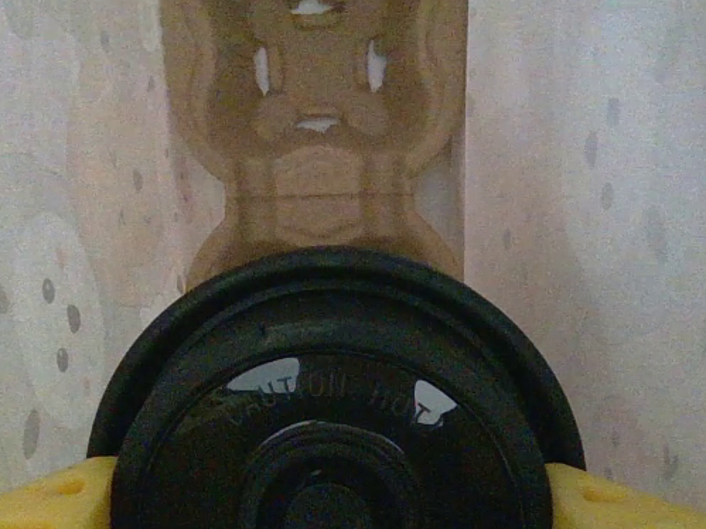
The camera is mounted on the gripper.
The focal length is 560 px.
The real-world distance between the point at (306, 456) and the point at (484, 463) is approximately 1.0 inches.
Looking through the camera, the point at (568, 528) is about 3.1 inches away.
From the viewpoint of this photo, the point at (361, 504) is 3.0 inches away.
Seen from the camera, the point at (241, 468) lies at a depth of 3.1 inches.
